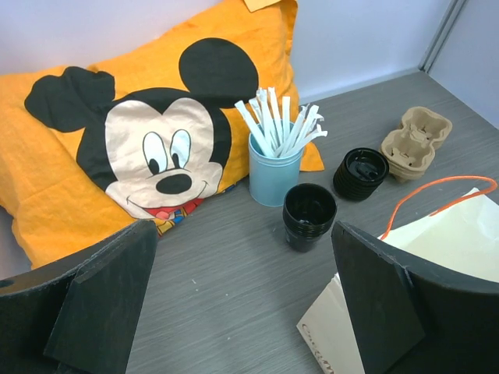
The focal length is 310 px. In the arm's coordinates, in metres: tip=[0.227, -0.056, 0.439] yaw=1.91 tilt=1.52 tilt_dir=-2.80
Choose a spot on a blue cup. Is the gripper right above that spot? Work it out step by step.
Blue cup: pixel (273, 175)
Spot straight below the gripper: (251, 358)
Error right in the image ≈ 0.047 m
Error up in the image ≈ 0.291 m
Image right, in the arm's axes = (cos(yaw), sin(yaw)) = (cos(1.91), sin(1.91)) = (-0.333, 0.943)
Image up, in the arm's axes = (-sin(yaw), cos(yaw)) = (-0.943, -0.333)
Move = error right × image right + error up × image up = 0.047 × (-0.333, 0.943) + 0.291 × (-0.943, -0.333) = (-0.290, -0.053) m
Goal = tip + move = (0.227, -0.056) + (-0.290, -0.053) = (-0.063, -0.109) m
Distance to move = √((-0.290)² + (-0.053)²) = 0.295 m
Lined up (within 0.02 m)? 0.295 ≥ 0.02, so no
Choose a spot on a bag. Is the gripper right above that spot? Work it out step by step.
Bag: pixel (458, 238)
Spot straight below the gripper: (251, 358)
Error right in the image ≈ 0.268 m
Error up in the image ≈ 0.104 m
Image right, in the arm's axes = (cos(yaw), sin(yaw)) = (cos(1.91), sin(1.91)) = (-0.333, 0.943)
Image up, in the arm's axes = (-sin(yaw), cos(yaw)) = (-0.943, -0.333)
Move = error right × image right + error up × image up = 0.268 × (-0.333, 0.943) + 0.104 × (-0.943, -0.333) = (-0.187, 0.218) m
Goal = tip + move = (0.227, -0.056) + (-0.187, 0.218) = (0.040, 0.162) m
Distance to move = √((-0.187)² + 0.218²) = 0.287 m
Lined up (within 0.02 m)? 0.287 ≥ 0.02, so no
